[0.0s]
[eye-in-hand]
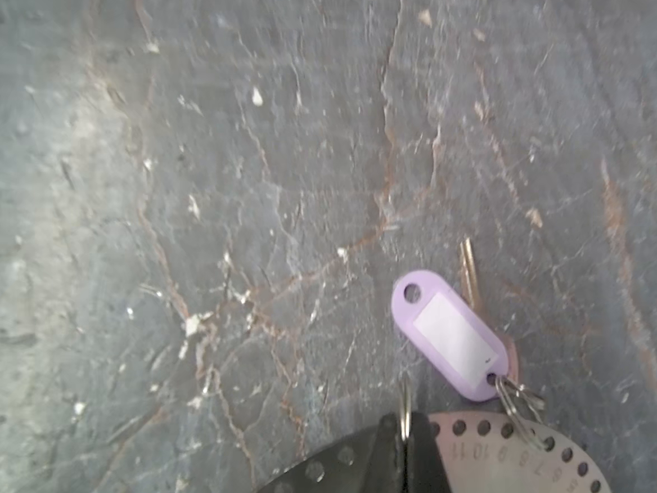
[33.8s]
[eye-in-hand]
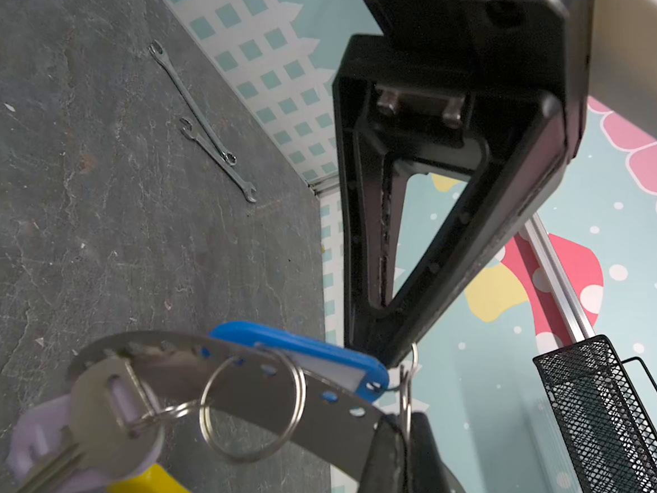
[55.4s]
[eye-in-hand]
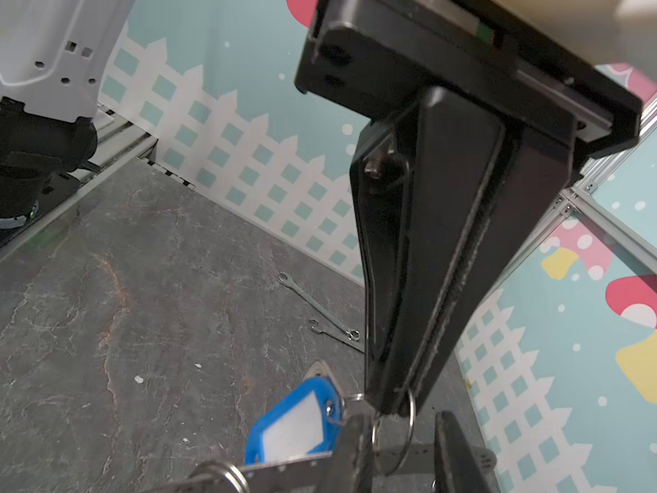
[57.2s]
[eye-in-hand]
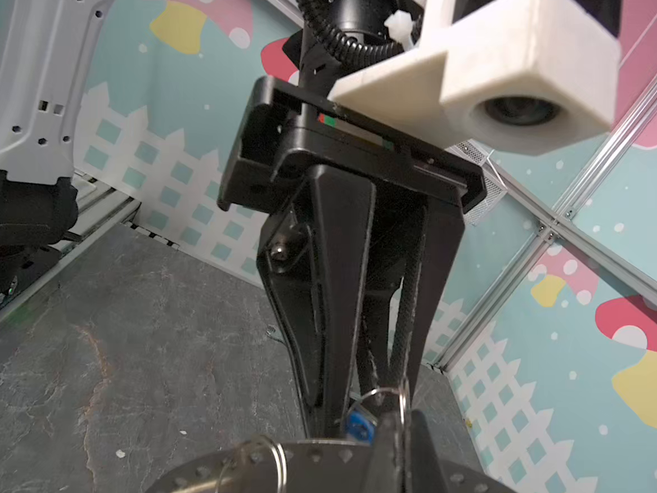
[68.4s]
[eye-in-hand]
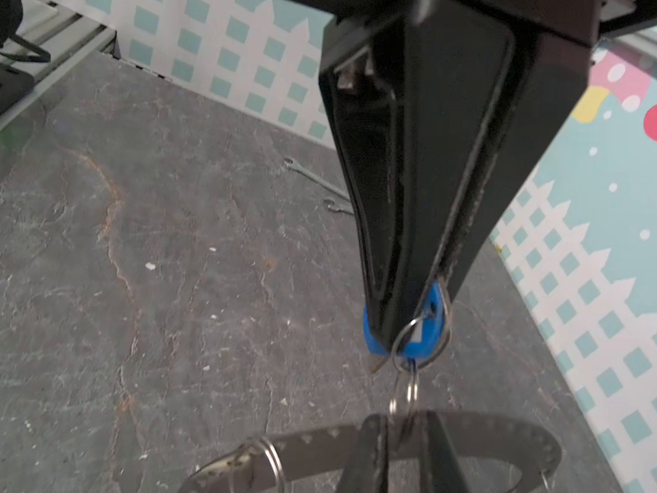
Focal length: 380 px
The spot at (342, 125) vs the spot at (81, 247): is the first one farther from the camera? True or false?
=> False.
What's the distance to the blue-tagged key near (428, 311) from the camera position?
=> The camera is 94 mm from the blue-tagged key near (428, 311).
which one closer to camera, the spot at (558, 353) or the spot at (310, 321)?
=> The spot at (310, 321) is nearer.
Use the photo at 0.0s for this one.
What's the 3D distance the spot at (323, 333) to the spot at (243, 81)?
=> They're about 84 mm apart.
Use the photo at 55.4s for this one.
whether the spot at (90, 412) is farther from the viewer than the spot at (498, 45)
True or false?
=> True.
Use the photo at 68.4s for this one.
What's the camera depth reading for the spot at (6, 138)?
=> Depth: 420 mm.
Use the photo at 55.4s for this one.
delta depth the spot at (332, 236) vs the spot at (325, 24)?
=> I'd say 743 mm.
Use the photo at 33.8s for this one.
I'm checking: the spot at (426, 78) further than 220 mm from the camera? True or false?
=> False.
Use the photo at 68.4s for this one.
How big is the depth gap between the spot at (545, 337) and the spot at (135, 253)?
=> That's about 218 mm.
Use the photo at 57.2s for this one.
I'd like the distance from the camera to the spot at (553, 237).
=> That's 759 mm.
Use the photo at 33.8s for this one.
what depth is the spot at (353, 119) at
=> Looks like 112 mm.
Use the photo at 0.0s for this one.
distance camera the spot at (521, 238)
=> 136 mm from the camera.
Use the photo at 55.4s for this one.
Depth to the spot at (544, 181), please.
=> Approximately 93 mm.
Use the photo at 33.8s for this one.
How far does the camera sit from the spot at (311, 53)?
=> That's 695 mm.
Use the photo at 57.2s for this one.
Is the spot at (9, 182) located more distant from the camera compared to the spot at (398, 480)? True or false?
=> True.
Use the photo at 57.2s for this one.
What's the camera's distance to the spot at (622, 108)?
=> Roughly 681 mm.
